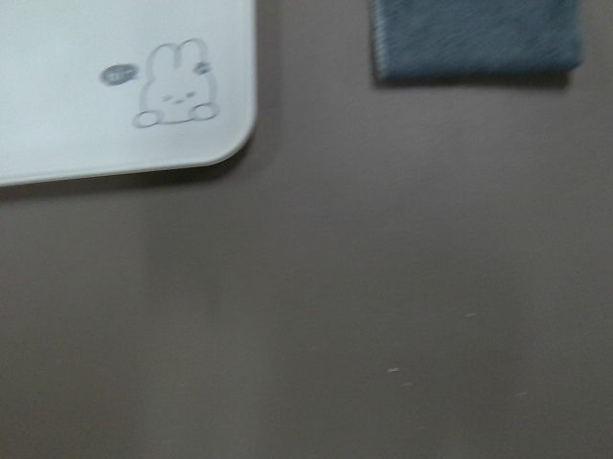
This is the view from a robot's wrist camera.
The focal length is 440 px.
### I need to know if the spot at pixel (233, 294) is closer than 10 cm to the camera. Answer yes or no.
No.

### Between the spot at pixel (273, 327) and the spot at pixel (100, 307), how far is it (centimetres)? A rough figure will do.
12 cm.

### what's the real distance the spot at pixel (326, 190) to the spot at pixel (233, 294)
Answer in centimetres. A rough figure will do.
9 cm.

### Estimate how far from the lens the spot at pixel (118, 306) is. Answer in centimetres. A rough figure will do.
29 cm.

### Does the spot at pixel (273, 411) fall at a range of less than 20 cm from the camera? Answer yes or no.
No.

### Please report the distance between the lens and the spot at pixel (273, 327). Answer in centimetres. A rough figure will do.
28 cm.

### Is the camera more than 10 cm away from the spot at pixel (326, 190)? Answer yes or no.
Yes.

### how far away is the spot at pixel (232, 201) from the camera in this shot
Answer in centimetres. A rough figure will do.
30 cm.

